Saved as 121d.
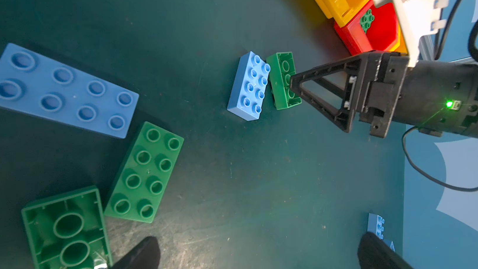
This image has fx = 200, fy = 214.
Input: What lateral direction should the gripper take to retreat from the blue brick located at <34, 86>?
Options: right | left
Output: right
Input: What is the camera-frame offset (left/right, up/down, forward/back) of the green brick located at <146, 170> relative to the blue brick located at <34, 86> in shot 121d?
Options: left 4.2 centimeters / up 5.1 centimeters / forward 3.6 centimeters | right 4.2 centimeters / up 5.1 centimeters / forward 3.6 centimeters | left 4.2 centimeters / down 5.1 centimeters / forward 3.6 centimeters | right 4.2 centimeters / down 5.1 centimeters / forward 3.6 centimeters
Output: right 4.2 centimeters / down 5.1 centimeters / forward 3.6 centimeters
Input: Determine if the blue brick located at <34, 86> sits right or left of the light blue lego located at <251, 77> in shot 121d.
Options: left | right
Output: left
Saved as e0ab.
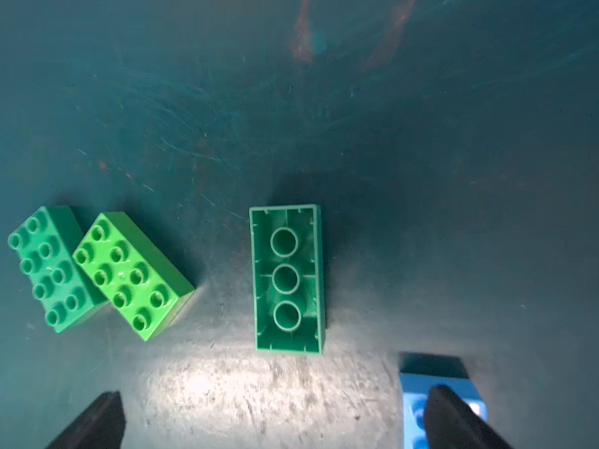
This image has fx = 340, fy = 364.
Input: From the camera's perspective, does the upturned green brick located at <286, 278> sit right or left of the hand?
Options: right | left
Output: right
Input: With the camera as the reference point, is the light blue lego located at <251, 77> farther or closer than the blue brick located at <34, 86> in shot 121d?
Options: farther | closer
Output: farther
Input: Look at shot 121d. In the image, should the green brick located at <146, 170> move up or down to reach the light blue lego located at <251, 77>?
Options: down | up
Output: up
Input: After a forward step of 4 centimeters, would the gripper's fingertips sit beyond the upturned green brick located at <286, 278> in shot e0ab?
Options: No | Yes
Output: No
